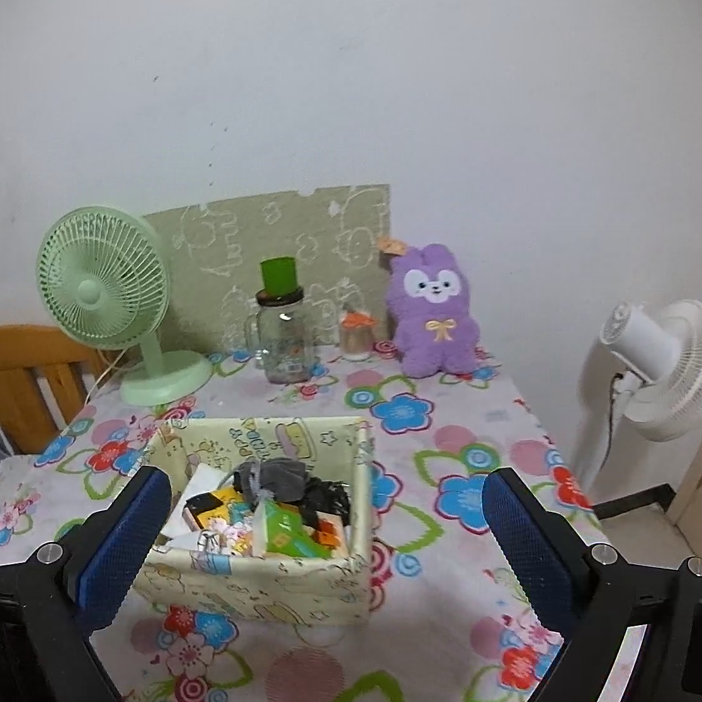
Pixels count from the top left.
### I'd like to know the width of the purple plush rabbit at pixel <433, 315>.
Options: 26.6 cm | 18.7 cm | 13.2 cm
13.2 cm

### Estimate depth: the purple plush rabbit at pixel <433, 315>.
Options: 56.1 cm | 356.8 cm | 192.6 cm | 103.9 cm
56.1 cm

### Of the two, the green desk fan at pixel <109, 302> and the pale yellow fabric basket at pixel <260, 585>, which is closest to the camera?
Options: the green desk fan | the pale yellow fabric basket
the pale yellow fabric basket

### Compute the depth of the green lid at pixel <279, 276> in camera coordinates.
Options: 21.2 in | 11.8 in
21.2 in

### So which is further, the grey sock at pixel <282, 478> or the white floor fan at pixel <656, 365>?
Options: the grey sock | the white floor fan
the white floor fan

